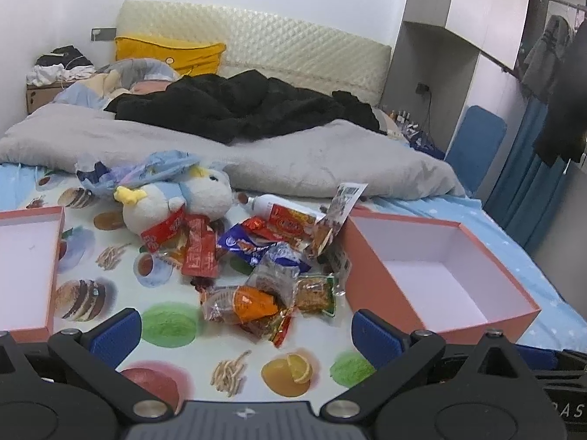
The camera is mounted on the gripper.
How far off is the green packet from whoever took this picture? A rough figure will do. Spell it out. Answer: twenty-two inches
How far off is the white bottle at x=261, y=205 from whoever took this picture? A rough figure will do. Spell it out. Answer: twenty-eight inches
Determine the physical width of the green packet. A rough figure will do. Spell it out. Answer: three inches
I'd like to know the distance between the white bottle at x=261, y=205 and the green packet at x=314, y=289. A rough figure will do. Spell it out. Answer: nine inches
